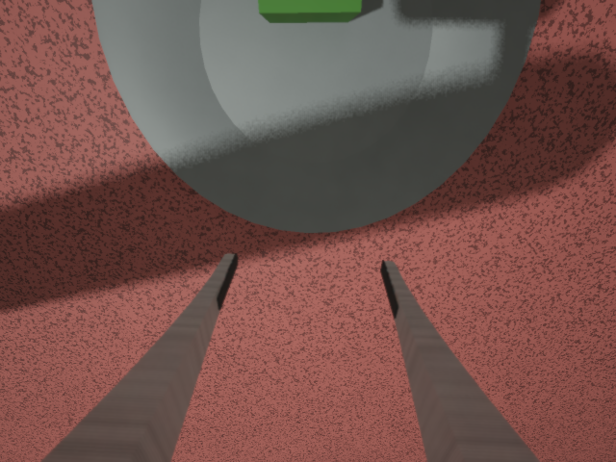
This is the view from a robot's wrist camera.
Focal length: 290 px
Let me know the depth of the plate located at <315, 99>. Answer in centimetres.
Its depth is about 16.2 centimetres.

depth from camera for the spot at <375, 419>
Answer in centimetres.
About 33.7 centimetres from the camera.

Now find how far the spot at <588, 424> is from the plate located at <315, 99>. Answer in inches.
That's roughly 18.9 inches.

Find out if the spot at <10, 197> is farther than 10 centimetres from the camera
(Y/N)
Y

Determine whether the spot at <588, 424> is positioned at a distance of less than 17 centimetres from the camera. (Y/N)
N

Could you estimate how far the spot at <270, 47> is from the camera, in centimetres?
It's 14.9 centimetres away.

